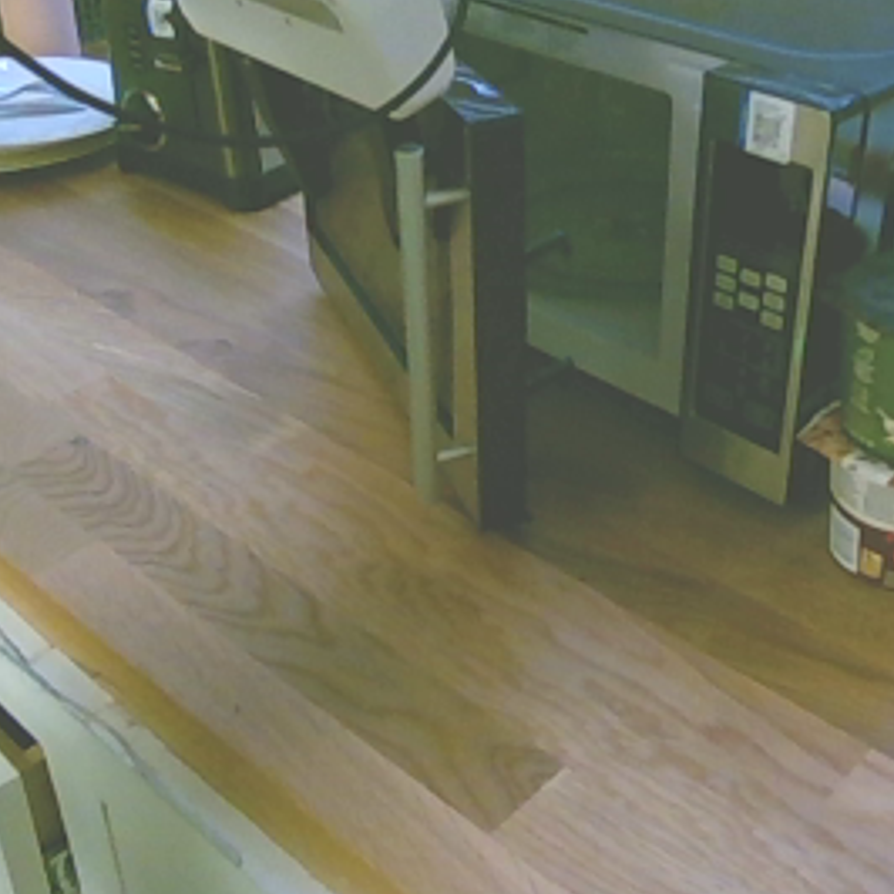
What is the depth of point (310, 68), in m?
0.636
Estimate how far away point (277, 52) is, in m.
0.654
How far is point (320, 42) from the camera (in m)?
0.612
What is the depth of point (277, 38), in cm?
64.5
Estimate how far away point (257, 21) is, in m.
0.652
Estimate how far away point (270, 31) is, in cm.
64.7
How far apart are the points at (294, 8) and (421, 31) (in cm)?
7.4
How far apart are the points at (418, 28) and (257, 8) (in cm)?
10.7
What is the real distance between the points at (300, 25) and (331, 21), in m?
0.027
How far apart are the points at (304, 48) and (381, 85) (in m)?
0.063
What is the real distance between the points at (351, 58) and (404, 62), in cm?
3.1
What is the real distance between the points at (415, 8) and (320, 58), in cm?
6.7
